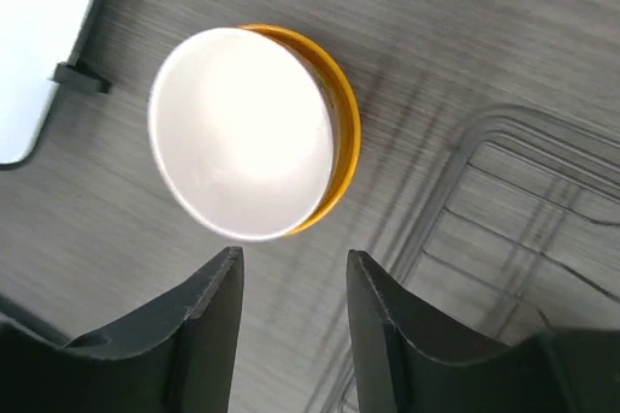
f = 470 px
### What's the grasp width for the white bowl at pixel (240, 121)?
11.3 cm, roughly.

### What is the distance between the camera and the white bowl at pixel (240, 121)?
Its depth is about 27.0 cm.

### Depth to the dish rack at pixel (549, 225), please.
28.8 cm from the camera.

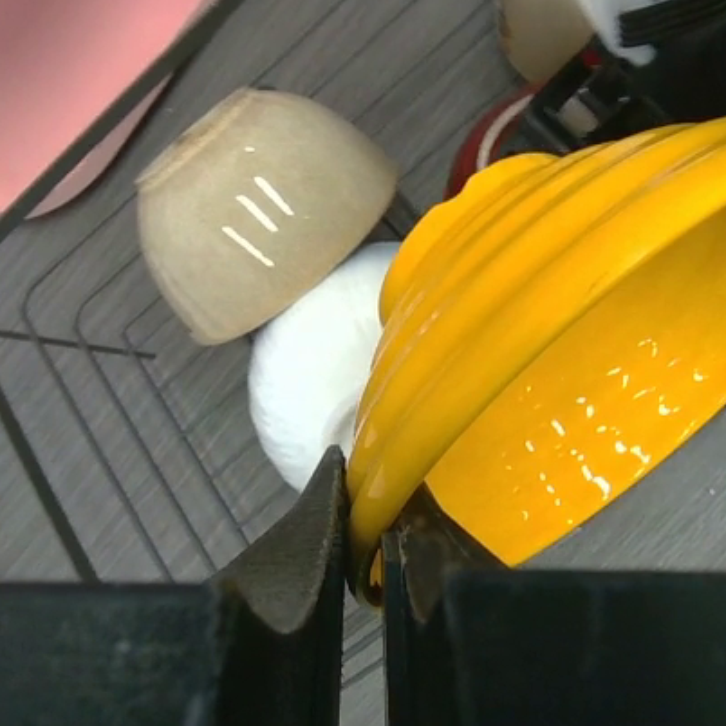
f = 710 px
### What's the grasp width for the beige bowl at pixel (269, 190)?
9.2 cm, roughly.

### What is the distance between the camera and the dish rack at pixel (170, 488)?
Its depth is about 39.6 cm.

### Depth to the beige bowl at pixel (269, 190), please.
25.3 cm from the camera.

